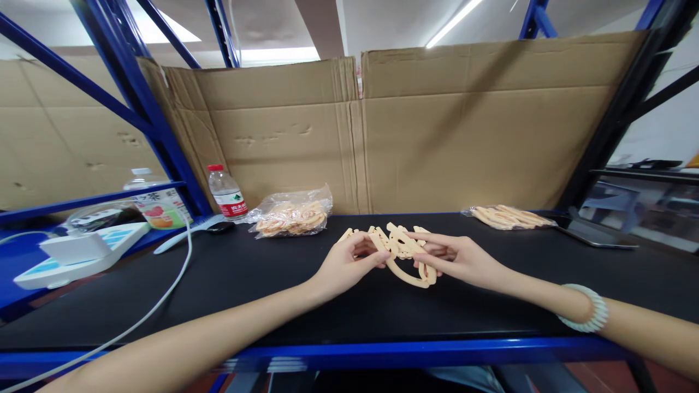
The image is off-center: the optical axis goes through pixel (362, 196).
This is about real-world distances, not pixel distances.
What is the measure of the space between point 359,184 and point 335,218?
0.544 feet

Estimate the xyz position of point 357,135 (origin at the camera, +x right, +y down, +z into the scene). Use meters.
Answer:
(-0.013, -0.222, 0.476)

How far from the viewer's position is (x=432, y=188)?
0.526 metres

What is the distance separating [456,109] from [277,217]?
22.30 inches

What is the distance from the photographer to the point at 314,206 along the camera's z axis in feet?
1.638

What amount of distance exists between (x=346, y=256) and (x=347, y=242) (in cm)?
2.5

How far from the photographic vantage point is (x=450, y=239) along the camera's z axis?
0.234 m

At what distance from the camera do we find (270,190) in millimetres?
561

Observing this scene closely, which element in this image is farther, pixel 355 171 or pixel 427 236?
pixel 355 171

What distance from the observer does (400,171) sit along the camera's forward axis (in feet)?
1.654

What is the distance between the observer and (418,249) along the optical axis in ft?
0.852

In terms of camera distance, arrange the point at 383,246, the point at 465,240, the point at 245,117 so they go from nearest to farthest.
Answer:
the point at 465,240
the point at 383,246
the point at 245,117

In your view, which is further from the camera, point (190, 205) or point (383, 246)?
point (190, 205)

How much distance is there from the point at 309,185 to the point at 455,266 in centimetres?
46.4

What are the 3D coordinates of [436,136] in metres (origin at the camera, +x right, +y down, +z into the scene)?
(0.195, -0.209, 0.456)

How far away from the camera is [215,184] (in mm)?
471

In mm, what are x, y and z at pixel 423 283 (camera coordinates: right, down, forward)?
(90, 170, 255)

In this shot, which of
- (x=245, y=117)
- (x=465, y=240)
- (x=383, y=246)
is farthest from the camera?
(x=245, y=117)

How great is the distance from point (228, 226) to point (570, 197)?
1.029 metres

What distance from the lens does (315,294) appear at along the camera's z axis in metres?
0.195

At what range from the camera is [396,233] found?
264 mm

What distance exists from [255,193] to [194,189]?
0.157 meters

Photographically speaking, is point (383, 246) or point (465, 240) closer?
point (465, 240)
